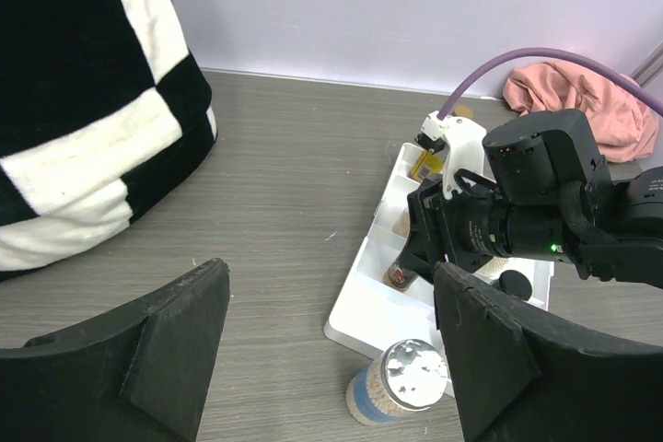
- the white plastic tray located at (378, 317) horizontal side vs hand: right
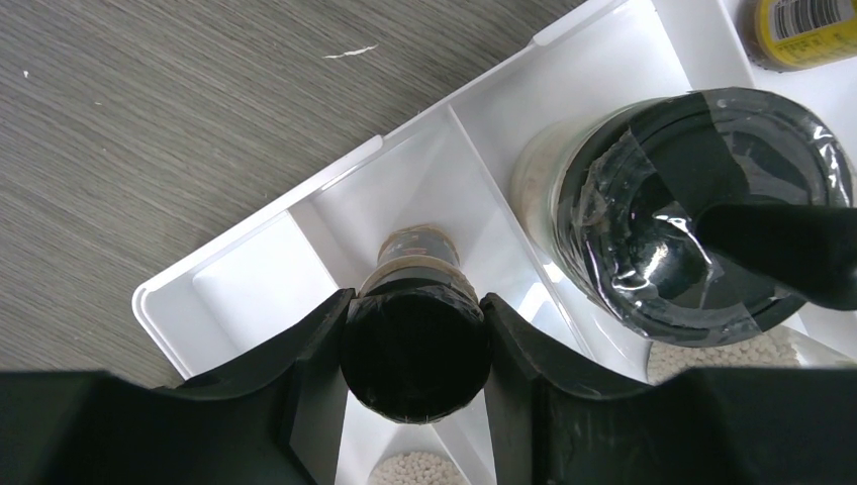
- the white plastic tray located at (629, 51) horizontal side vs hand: right
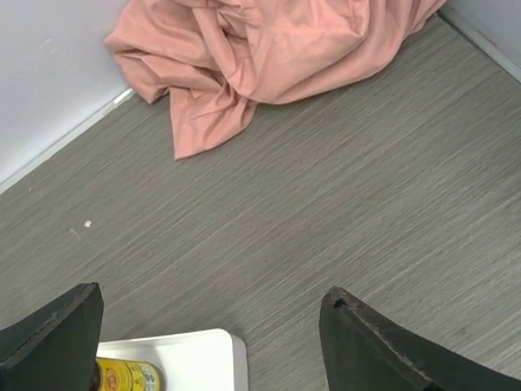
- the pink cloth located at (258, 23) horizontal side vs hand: right
